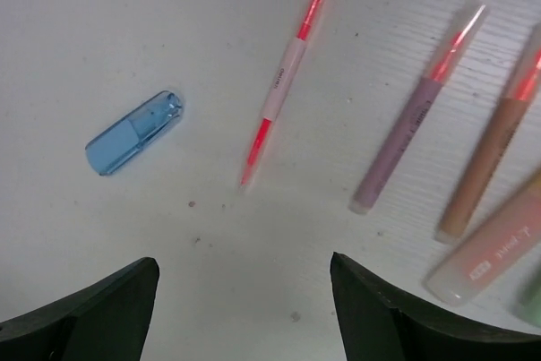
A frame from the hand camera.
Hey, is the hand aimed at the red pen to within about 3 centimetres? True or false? False.
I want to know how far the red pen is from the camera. 20.6 centimetres.
